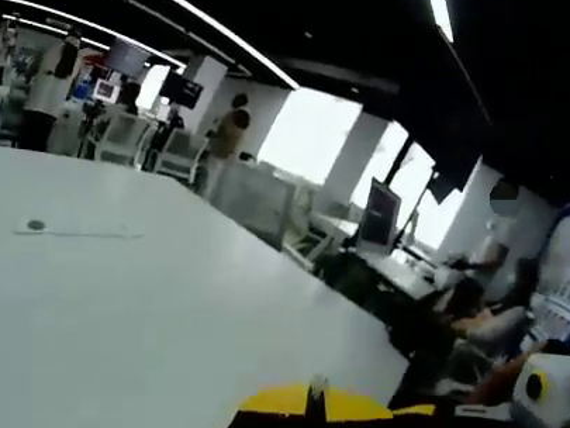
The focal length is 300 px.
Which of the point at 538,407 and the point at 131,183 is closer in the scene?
the point at 538,407

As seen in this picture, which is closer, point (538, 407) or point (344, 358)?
point (538, 407)

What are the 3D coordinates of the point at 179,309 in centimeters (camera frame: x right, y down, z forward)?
(-16.6, 14.2, 42.5)

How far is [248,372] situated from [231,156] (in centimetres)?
330.0

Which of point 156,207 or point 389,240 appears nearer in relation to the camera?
point 156,207

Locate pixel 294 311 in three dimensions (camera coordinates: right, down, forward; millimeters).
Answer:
(18, 201, 593)

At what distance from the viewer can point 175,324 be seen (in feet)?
1.260

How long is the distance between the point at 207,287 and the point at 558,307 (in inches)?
116.46

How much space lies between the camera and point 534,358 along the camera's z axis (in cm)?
15.7

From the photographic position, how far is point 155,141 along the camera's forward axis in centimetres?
305.7

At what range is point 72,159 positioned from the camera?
843 millimetres

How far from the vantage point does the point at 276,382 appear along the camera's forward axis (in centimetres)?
35.9

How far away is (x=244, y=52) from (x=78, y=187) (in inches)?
200.10

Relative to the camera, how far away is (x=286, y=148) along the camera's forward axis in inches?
210.07

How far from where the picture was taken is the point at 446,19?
5.019 ft

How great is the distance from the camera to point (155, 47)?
18.052ft

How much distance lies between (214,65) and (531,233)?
639.3 centimetres

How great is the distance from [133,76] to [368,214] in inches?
121.39

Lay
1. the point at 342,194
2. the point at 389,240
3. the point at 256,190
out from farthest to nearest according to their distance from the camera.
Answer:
1. the point at 342,194
2. the point at 256,190
3. the point at 389,240

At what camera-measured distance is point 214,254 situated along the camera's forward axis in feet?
2.287

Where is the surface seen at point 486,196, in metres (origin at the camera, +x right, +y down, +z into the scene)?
(2.959, -0.337, 3.701)

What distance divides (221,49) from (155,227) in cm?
539.0

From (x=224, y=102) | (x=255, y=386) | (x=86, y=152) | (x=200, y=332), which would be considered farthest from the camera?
(x=224, y=102)
